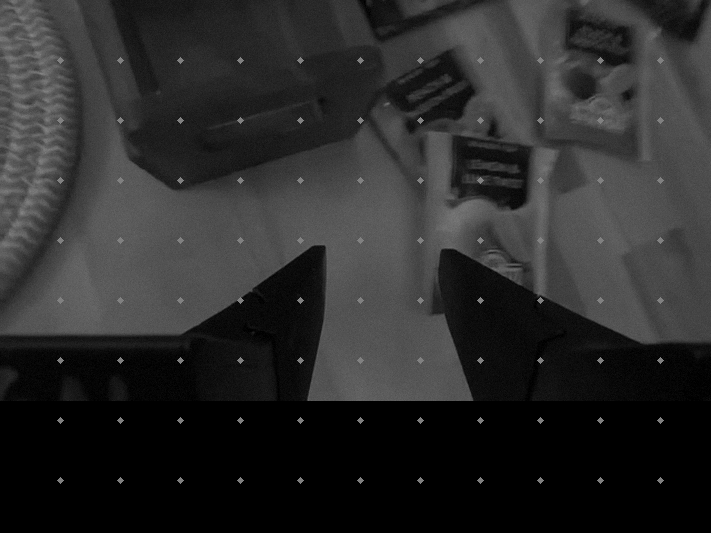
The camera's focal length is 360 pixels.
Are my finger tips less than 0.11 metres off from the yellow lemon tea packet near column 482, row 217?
yes
